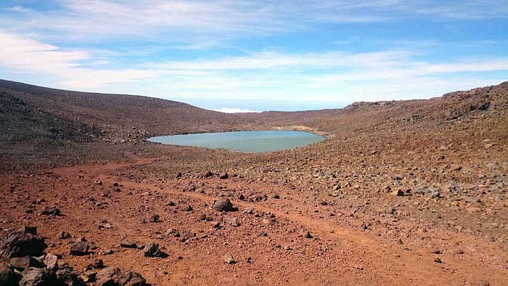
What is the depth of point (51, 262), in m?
6.219
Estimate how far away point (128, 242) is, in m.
7.855
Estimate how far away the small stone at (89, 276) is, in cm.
577.3
